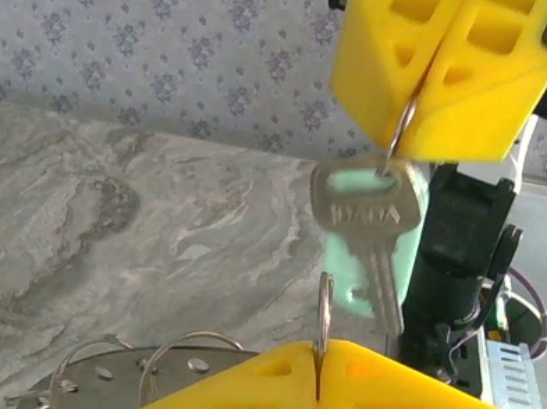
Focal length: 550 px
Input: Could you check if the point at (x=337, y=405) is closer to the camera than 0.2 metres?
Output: Yes.
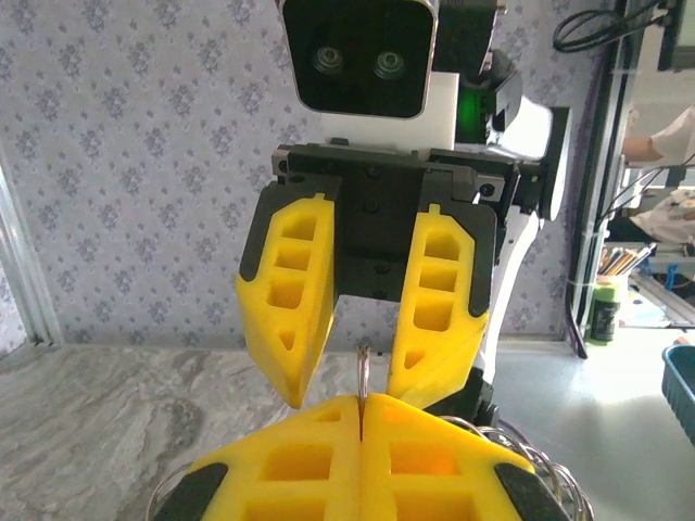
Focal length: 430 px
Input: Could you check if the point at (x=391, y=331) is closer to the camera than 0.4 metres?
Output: No.
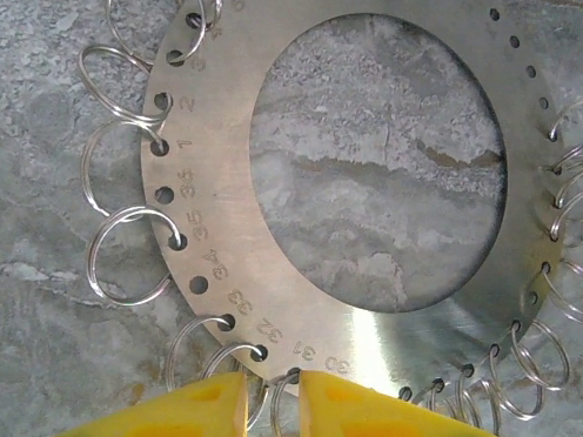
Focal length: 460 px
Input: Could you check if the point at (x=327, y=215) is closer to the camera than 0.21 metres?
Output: Yes.
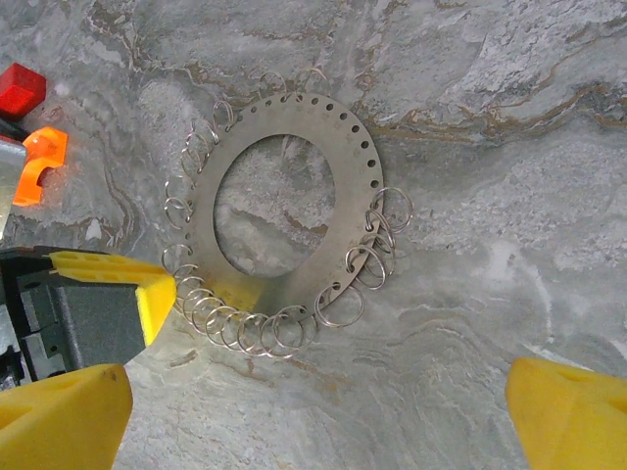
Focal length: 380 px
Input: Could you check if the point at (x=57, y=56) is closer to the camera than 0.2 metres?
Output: No.
